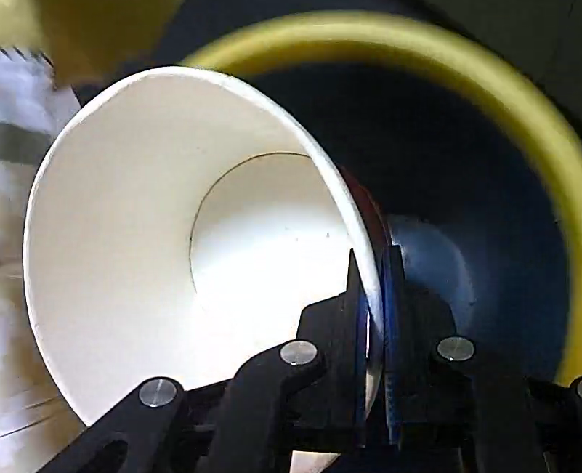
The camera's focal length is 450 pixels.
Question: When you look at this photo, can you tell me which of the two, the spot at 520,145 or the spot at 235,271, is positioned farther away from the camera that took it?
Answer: spot at 235,271

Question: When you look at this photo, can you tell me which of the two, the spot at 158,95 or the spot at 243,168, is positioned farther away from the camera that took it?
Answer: spot at 243,168

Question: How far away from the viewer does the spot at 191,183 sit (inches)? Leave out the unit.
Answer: 6.5

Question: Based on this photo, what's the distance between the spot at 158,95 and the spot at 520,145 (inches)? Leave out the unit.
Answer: 4.6

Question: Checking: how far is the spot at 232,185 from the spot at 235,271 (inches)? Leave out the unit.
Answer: 1.3

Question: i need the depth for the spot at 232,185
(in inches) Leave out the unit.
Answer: 6.6

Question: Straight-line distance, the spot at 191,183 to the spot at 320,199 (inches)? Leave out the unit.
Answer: 2.0

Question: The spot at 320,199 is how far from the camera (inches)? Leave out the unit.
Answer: 6.1

